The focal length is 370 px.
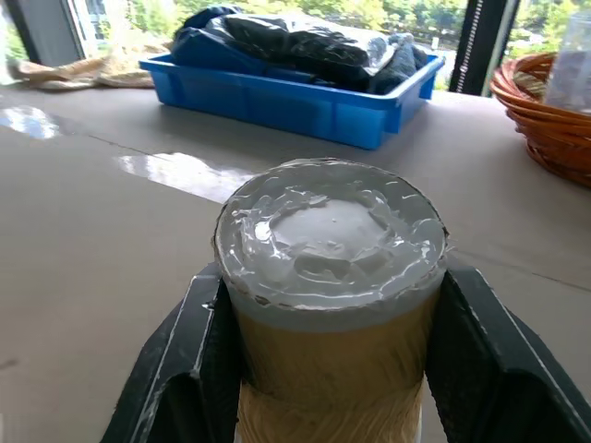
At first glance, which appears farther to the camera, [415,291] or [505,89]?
[505,89]

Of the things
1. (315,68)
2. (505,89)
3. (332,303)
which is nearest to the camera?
(332,303)

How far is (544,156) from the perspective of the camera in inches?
12.51

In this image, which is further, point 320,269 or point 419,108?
point 419,108

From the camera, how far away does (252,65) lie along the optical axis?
0.43m

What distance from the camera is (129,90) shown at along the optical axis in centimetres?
63.3

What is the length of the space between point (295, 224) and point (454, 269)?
0.114 feet

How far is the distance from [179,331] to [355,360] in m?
0.03

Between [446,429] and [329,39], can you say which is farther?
[329,39]

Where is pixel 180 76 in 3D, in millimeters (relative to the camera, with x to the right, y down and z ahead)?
(-140, -185, 462)

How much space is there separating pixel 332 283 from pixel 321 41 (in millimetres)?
392

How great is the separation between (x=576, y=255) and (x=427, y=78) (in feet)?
0.97

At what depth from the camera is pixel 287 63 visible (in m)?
0.42

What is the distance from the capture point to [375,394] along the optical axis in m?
0.07

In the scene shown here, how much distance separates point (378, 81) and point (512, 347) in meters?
0.39

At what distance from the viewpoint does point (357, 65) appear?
1.284 ft

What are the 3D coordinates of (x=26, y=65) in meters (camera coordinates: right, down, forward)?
(-0.472, -0.280, 0.646)

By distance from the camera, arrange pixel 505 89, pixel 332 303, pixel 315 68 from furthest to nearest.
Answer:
pixel 315 68
pixel 505 89
pixel 332 303

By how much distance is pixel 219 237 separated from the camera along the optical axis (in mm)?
77

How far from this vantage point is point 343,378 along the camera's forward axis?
69 mm

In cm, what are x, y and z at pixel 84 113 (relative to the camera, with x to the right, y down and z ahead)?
(-30.3, -16.0, 53.3)

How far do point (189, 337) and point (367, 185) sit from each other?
0.05 metres

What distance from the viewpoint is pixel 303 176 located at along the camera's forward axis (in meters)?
0.09
